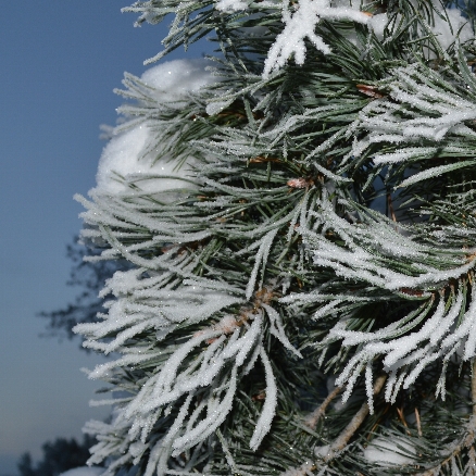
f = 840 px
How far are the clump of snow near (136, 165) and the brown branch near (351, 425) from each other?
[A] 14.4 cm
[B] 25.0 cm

[B]

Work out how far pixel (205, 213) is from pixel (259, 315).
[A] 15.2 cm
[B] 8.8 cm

[B]

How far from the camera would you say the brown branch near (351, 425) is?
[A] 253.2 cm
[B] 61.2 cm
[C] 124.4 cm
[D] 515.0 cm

[B]

